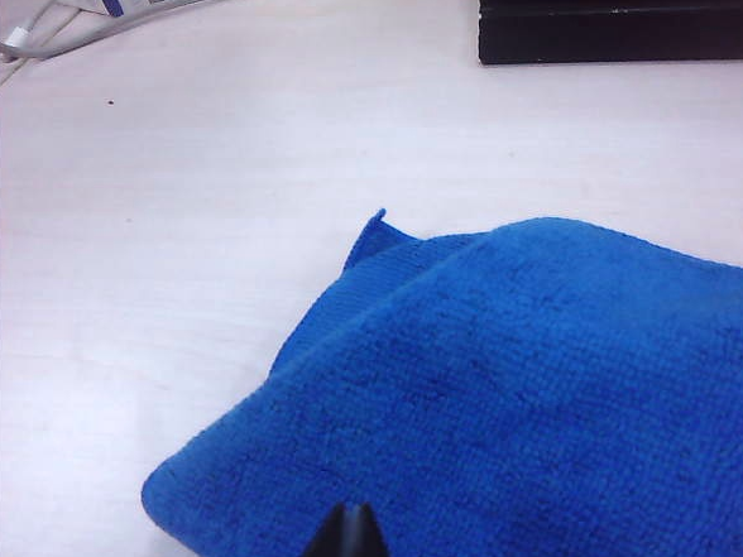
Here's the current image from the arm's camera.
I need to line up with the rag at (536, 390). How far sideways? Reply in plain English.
Approximately 3.8 centimeters right.

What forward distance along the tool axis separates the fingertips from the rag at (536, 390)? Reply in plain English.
Looks like 3.5 centimeters.

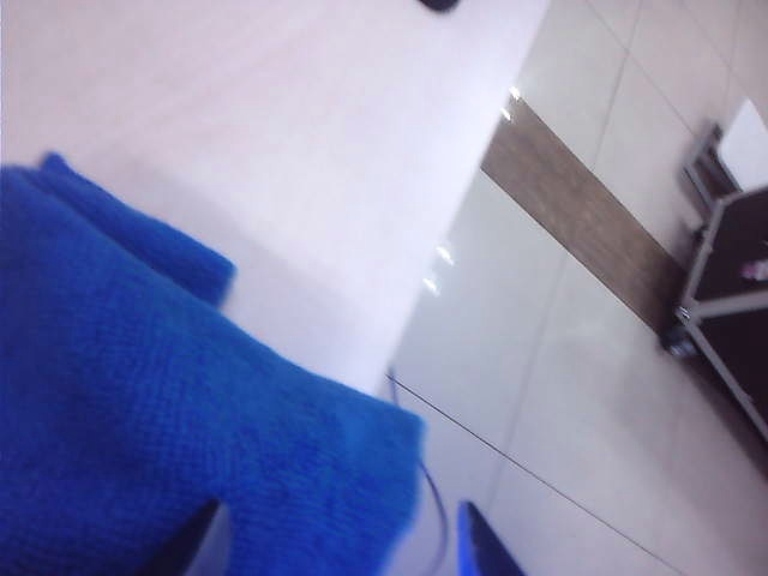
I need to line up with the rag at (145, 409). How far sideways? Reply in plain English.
Approximately 4.2 centimeters left.

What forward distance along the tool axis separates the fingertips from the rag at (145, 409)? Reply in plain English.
Looks like 2.1 centimeters.

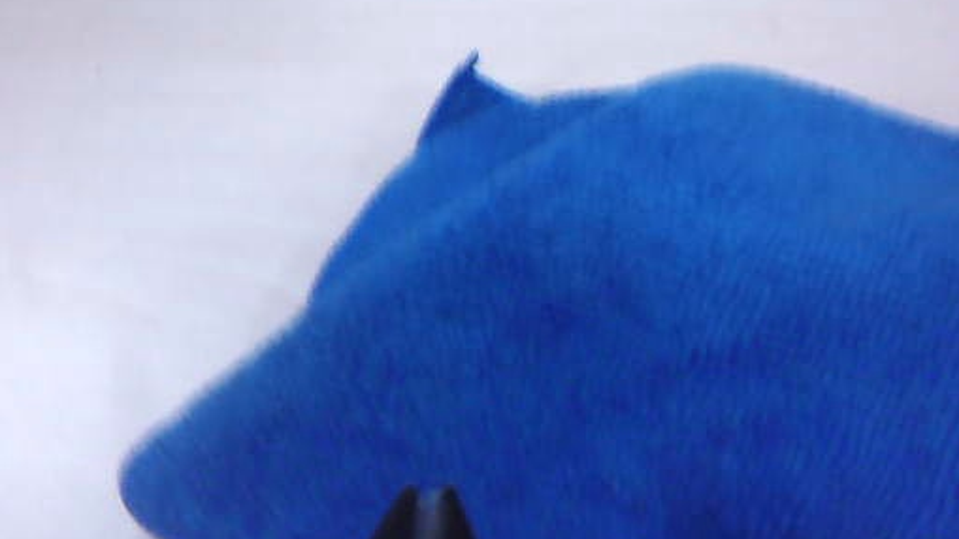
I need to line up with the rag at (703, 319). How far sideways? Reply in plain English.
Approximately 3.8 centimeters right.

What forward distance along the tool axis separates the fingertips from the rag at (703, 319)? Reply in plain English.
Looks like 3.8 centimeters.

